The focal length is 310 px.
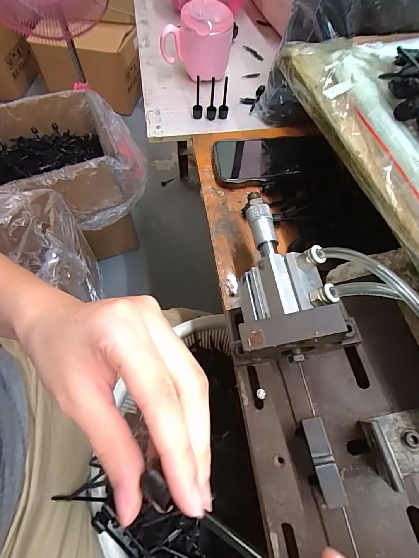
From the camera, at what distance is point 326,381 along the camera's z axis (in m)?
0.265

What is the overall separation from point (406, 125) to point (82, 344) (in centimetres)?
28.0

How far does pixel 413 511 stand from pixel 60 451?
36.1cm

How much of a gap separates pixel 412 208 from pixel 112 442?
0.230 meters

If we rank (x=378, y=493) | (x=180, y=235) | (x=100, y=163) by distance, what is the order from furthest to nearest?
(x=180, y=235), (x=100, y=163), (x=378, y=493)

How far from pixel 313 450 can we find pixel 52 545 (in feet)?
1.043

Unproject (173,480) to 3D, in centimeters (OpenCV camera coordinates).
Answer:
(-1.5, 8.0, 13.4)

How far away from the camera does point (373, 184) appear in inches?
9.08

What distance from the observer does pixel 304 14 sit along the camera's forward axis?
35.7 cm

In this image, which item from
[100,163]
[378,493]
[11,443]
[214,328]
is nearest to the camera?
[378,493]

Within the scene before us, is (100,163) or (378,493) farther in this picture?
(100,163)

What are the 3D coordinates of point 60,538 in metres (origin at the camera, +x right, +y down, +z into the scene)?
(-0.161, 0.276, 0.367)

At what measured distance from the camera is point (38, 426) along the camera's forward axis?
15.23 inches

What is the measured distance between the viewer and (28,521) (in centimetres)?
35.1

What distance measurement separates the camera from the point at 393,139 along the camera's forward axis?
231mm

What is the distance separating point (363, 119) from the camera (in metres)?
0.248

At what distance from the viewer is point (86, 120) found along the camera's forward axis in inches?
37.27

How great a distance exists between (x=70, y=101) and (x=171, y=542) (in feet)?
3.437

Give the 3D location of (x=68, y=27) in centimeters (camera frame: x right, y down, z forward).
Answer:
(-40.0, -71.7, 80.2)

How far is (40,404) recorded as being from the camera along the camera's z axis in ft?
1.296

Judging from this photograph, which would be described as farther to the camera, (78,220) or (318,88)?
(78,220)

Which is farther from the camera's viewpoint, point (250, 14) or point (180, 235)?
point (180, 235)

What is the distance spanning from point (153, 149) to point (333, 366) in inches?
61.65
